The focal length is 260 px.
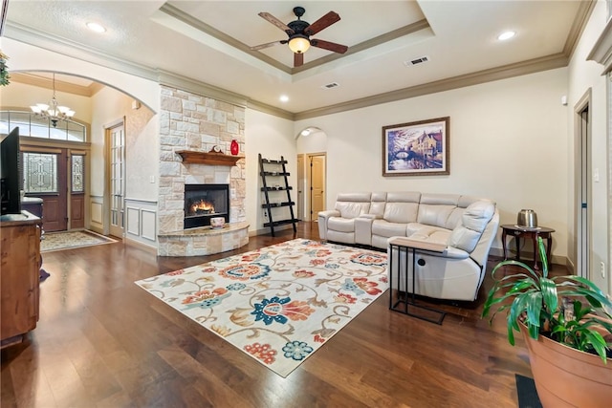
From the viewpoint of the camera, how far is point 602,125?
237 centimetres

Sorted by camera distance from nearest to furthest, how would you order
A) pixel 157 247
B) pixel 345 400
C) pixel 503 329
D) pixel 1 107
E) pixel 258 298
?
pixel 345 400 < pixel 503 329 < pixel 258 298 < pixel 157 247 < pixel 1 107

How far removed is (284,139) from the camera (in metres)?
6.84

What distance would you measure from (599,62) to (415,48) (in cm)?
195

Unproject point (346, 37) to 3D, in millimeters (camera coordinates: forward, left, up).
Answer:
(3742, -576, 2358)

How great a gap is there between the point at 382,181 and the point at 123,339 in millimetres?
4989

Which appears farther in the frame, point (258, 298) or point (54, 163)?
point (54, 163)

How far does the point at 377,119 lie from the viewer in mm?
5688

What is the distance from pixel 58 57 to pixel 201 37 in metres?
1.84

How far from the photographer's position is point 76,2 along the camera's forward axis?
2.71 meters

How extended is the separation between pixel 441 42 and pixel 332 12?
1735mm

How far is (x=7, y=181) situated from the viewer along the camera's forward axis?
7.19 feet

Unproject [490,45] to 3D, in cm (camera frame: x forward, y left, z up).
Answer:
(356, -248, 214)

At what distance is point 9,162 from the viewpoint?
2125 millimetres

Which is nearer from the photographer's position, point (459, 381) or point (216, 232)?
point (459, 381)

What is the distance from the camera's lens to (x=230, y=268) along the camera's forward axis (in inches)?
144

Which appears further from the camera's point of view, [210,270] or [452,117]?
[452,117]

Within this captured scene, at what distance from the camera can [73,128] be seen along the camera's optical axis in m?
6.57

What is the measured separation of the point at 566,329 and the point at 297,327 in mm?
1662

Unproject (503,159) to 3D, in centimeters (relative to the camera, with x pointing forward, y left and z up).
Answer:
(430, -322, 73)

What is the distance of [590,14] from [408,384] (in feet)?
12.9

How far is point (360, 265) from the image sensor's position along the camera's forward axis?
382 centimetres

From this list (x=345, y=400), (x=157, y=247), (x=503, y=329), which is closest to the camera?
(x=345, y=400)
